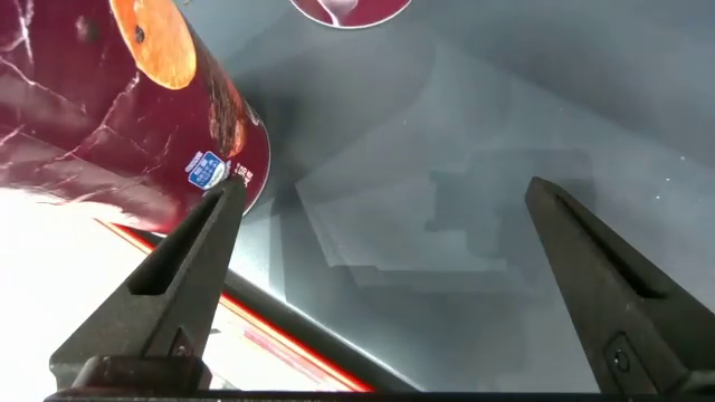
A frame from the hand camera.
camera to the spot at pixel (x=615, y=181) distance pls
14.5 cm
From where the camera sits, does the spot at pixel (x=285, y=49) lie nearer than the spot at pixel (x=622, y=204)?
no
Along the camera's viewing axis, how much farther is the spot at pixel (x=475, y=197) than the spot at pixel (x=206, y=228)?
5.0 cm
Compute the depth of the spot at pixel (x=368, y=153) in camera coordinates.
15.0 cm
